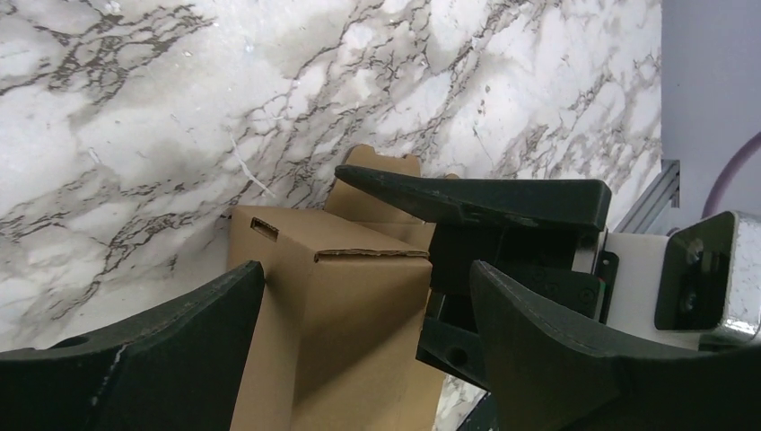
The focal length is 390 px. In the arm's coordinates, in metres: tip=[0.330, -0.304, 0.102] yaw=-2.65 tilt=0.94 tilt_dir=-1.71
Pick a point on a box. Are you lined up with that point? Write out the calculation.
Box: pixel (336, 377)
Where the gripper would land, going straight down: (365, 269)
Gap right in the image ≈ -0.017 m
Gap up in the image ≈ -0.036 m
Image right, in the arm's axes = (cos(yaw), sin(yaw)) = (cos(-2.65), sin(-2.65)) = (-0.882, -0.472)
Image up, in the arm's axes = (-sin(yaw), cos(yaw)) = (0.472, -0.882)
Move = gap right × image right + gap up × image up = -0.017 × (-0.882, -0.472) + (-0.036) × (0.472, -0.882) = (-0.002, 0.040) m
New position = tip + move = (0.330, -0.304) + (-0.002, 0.040) = (0.328, -0.264) m
Length of the move = √((-0.002)² + 0.040²) = 0.040 m
Lined up (within 0.02 m)? 0.040 ≥ 0.02, so no
